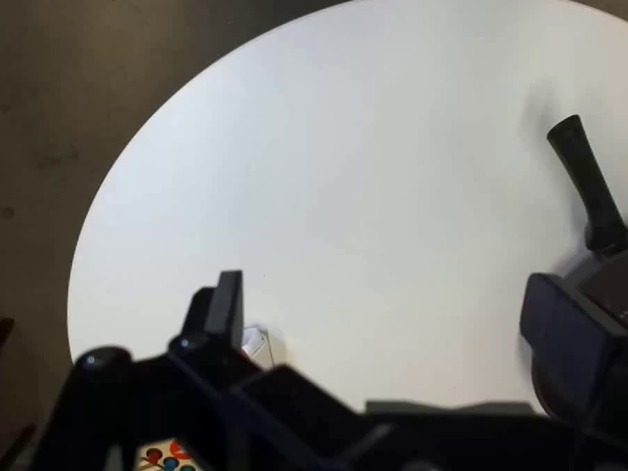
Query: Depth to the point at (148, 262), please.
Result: 0.625 metres
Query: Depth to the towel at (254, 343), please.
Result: 0.682 metres
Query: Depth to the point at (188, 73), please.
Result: 1.389 metres
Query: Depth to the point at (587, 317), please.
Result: 0.136 metres
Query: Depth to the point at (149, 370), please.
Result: 0.110 metres
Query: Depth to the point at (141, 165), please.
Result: 0.574 metres
